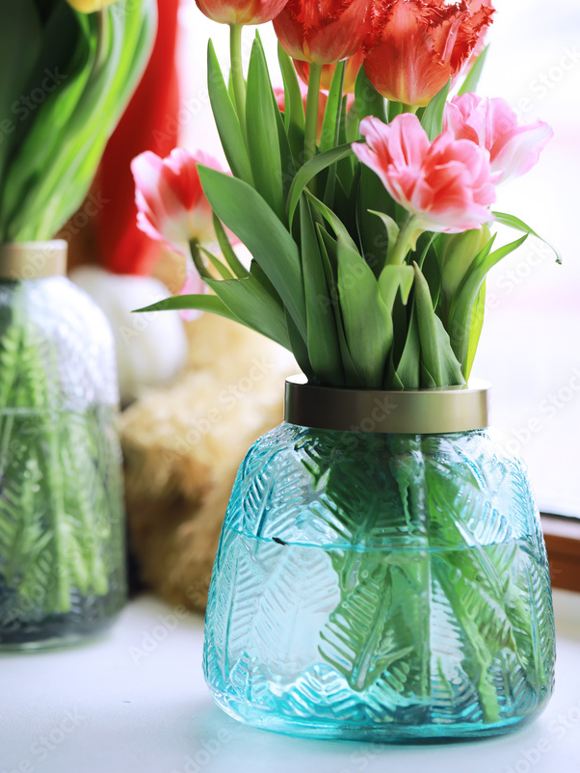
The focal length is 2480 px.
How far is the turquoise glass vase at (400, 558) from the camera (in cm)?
113.1
